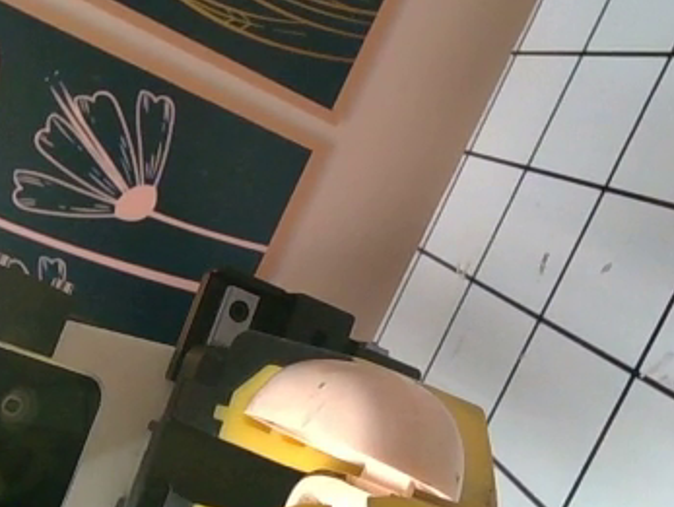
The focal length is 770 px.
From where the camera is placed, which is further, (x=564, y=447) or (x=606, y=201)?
(x=606, y=201)

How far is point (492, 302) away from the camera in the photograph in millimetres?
595

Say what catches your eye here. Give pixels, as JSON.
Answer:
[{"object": "pink lid", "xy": [362, 434]}]

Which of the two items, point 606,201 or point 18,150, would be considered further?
point 18,150

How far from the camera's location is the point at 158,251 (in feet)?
2.396

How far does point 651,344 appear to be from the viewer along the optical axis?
443mm

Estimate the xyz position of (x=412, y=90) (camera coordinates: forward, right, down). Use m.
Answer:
(0.768, 0.076, -0.163)

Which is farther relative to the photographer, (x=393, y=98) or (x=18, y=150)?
(x=393, y=98)

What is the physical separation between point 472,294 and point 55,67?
0.408 metres

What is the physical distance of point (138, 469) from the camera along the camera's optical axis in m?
0.194

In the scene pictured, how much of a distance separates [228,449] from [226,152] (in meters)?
0.575

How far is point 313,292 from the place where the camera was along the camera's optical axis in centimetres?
78.5

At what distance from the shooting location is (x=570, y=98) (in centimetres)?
60.5

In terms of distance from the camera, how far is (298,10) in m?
0.719

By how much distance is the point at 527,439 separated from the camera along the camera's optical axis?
19.84 inches

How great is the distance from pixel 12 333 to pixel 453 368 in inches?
18.51

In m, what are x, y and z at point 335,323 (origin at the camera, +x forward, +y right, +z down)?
(0.205, -0.001, 0.019)

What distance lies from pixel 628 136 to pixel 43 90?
18.97 inches
